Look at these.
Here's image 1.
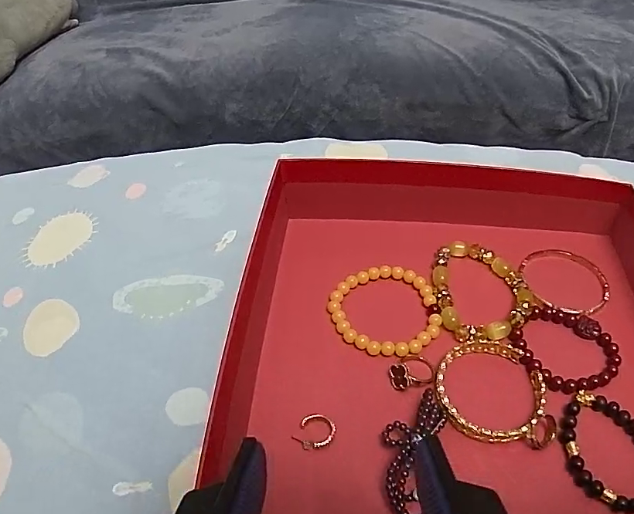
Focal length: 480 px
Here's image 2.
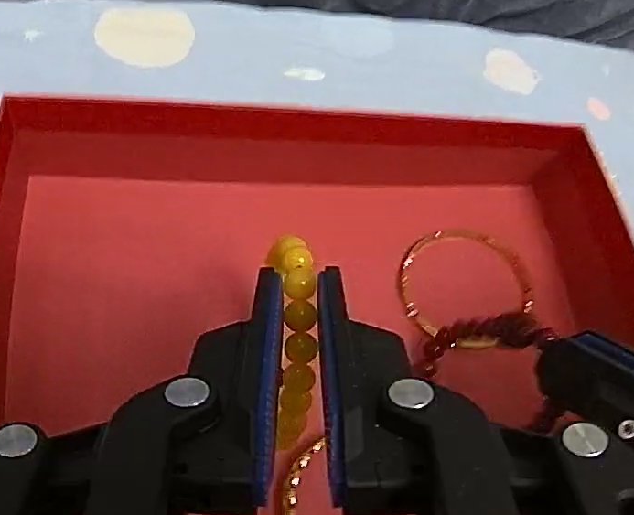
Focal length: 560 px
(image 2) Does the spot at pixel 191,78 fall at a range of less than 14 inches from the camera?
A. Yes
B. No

A.

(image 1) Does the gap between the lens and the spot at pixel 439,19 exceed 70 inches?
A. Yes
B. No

B.

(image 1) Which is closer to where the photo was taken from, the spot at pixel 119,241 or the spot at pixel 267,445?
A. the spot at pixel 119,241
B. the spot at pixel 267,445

B.

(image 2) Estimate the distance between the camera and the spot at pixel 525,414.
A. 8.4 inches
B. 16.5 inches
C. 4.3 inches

A.

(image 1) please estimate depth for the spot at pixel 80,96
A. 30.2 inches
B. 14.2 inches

A.

